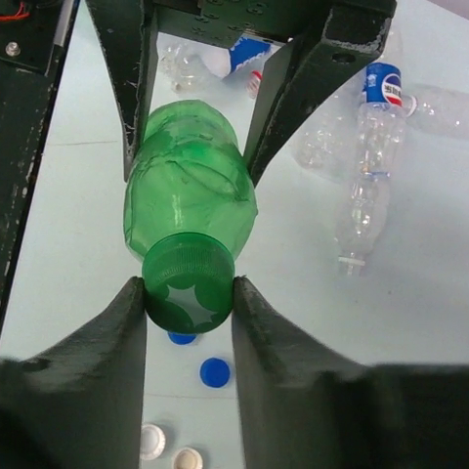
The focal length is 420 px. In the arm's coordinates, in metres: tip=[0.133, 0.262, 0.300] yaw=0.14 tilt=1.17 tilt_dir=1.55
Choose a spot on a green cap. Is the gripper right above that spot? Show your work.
Green cap: at (187, 263)
Spot straight below the gripper: (190, 285)
Error right in the image ≈ -0.008 m
Error up in the image ≈ 0.004 m
Image right, in the arm's axes = (cos(yaw), sin(yaw)) = (cos(0.14), sin(0.14)) = (0.990, 0.140)
Image up, in the arm's axes = (-sin(yaw), cos(yaw)) = (-0.140, 0.990)
Move = error right × image right + error up × image up = -0.008 × (0.990, 0.140) + 0.004 × (-0.140, 0.990) = (-0.008, 0.003) m
Target = tip + move = (0.133, 0.262) + (-0.008, 0.003) = (0.125, 0.265) m
Length of the move = √((-0.008)² + 0.003²) = 0.009 m
Lined up (within 0.02 m)? 0.009 < 0.02, so yes
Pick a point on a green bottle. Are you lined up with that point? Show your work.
Green bottle: at (190, 191)
Spot straight below the gripper: (190, 285)
Error right in the image ≈ 0.000 m
Error up in the image ≈ 0.036 m
Image right, in the arm's axes = (cos(yaw), sin(yaw)) = (cos(0.14), sin(0.14)) = (0.990, 0.140)
Image up, in the arm's axes = (-sin(yaw), cos(yaw)) = (-0.140, 0.990)
Move = error right × image right + error up × image up = 0.000 × (0.990, 0.140) + 0.036 × (-0.140, 0.990) = (-0.005, 0.036) m
Target = tip + move = (0.133, 0.262) + (-0.005, 0.036) = (0.128, 0.298) m
Length of the move = √((-0.005)² + 0.036²) = 0.036 m
Lined up (within 0.02 m)? 0.036 ≥ 0.02, so no
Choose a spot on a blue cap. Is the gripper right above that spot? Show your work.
Blue cap: at (215, 373)
Spot straight below the gripper: (190, 285)
Error right in the image ≈ 0.125 m
Error up in the image ≈ -0.049 m
Image right, in the arm's axes = (cos(yaw), sin(yaw)) = (cos(0.14), sin(0.14)) = (0.990, 0.140)
Image up, in the arm's axes = (-sin(yaw), cos(yaw)) = (-0.140, 0.990)
Move = error right × image right + error up × image up = 0.125 × (0.990, 0.140) + (-0.049) × (-0.140, 0.990) = (0.131, -0.031) m
Target = tip + move = (0.133, 0.262) + (0.131, -0.031) = (0.264, 0.231) m
Length of the move = √(0.131² + (-0.031)²) = 0.135 m
Lined up (within 0.02 m)? 0.135 ≥ 0.02, so no
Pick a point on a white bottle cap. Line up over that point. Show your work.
White bottle cap: at (152, 437)
Spot straight below the gripper: (190, 285)
Error right in the image ≈ 0.062 m (measured in the arm's xy plane; from this camera angle, the point appears left of the landing spot)
Error up in the image ≈ -0.108 m
Image right, in the arm's axes = (cos(yaw), sin(yaw)) = (cos(0.14), sin(0.14)) = (0.990, 0.140)
Image up, in the arm's axes = (-sin(yaw), cos(yaw)) = (-0.140, 0.990)
Move = error right × image right + error up × image up = 0.062 × (0.990, 0.140) + (-0.108) × (-0.140, 0.990) = (0.076, -0.098) m
Target = tip + move = (0.133, 0.262) + (0.076, -0.098) = (0.209, 0.164) m
Length of the move = √(0.076² + (-0.098)²) = 0.124 m
Lined up before the move (within 0.02 m)? 0.124 ≥ 0.02, so no
